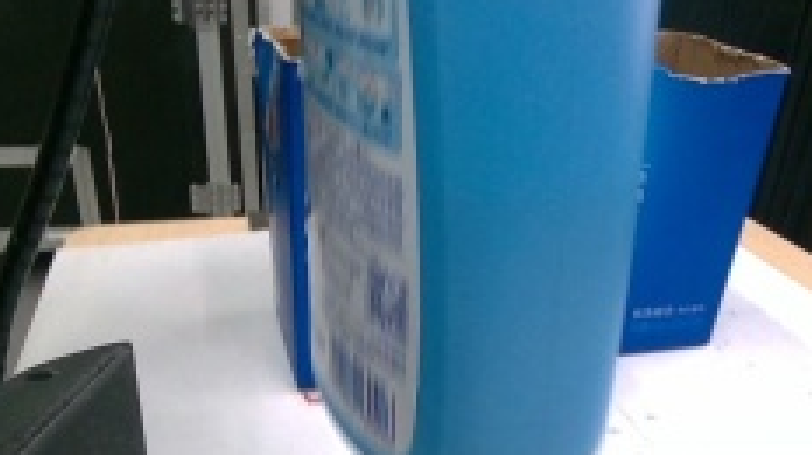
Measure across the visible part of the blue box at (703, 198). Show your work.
True size: about 16.9 cm
Edges: (682, 345), (725, 47)
Size in pixels = sqrt((725 - 682)^2 + (345 - 47)^2) = 301 px
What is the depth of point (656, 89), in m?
0.359
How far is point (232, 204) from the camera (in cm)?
183.4
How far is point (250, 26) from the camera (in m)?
1.645
